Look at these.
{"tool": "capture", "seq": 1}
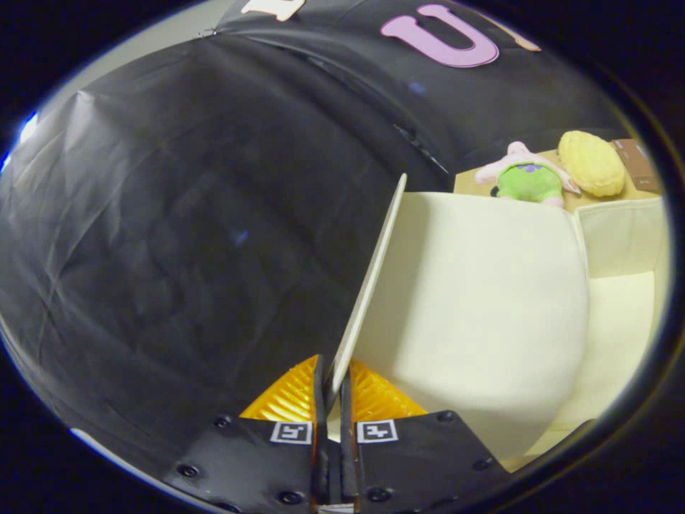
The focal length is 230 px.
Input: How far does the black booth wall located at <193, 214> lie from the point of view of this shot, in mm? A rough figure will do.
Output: 330
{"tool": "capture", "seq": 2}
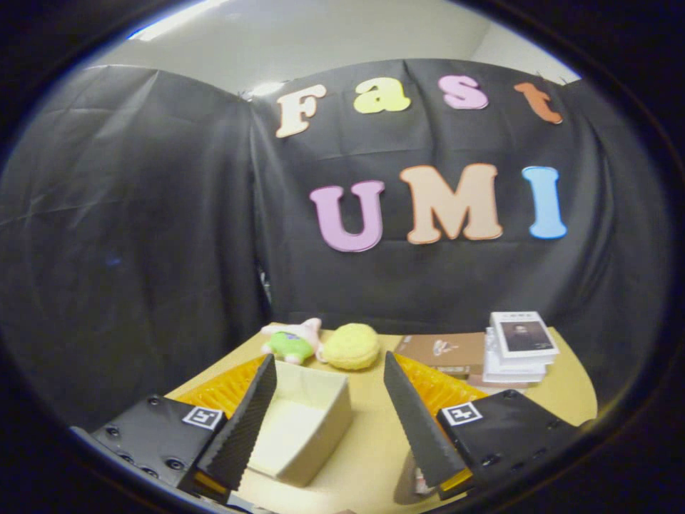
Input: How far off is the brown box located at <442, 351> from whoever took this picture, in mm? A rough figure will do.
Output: 524
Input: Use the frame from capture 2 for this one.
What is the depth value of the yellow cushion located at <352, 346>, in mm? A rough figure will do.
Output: 571
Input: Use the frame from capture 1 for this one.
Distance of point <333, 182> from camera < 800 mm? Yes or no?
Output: yes
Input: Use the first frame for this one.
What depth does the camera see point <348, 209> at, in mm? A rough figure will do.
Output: 512
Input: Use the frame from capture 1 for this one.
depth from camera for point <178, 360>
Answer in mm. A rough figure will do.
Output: 268
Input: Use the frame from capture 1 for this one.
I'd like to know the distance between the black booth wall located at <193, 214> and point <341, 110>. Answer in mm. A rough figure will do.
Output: 525
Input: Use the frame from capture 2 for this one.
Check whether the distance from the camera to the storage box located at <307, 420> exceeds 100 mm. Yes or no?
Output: yes
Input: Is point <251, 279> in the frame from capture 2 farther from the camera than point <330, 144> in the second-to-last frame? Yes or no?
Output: yes
